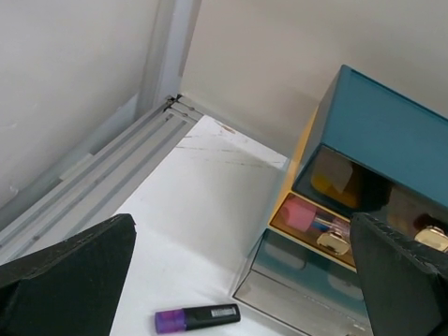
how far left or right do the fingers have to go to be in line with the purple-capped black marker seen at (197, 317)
6.1 centimetres left, roughly.

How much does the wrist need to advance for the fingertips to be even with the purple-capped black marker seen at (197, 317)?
Roughly 6.6 centimetres.

